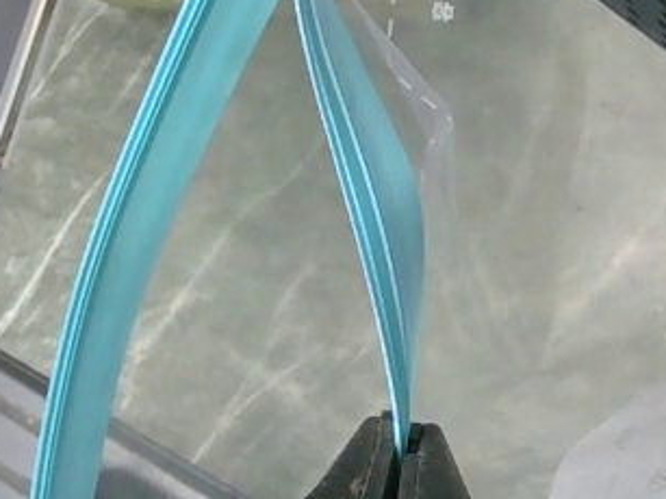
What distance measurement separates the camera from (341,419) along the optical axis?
1.266 ft

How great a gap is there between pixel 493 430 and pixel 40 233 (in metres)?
0.261

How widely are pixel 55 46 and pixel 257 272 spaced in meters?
0.177

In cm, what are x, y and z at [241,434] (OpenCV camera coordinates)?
(-3.9, 8.1, 41.0)

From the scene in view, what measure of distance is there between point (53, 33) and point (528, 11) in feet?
0.846

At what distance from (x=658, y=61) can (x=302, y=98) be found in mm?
154

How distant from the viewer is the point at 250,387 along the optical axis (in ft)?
1.349

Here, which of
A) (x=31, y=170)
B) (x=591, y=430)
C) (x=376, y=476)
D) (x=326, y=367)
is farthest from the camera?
(x=31, y=170)

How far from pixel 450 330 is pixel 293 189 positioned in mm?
97

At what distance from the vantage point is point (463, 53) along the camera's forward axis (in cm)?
38.1

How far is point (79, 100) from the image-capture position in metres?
0.489

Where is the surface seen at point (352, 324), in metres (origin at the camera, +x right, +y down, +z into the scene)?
(0.009, 0.031, 0.389)

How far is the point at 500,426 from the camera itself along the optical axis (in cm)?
34.9

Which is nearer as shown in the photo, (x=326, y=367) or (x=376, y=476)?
(x=376, y=476)

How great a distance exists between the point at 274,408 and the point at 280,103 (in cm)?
13.3

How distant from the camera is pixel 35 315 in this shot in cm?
48.5

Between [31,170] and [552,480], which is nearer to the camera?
[552,480]

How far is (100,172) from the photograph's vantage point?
0.475 meters

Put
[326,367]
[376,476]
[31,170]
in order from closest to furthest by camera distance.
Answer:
1. [376,476]
2. [326,367]
3. [31,170]

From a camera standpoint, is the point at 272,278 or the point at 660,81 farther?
the point at 272,278

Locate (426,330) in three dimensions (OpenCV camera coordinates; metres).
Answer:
(0.038, 0.033, 0.371)

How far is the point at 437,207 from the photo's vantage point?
377 mm

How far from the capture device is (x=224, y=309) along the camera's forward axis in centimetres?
42.5
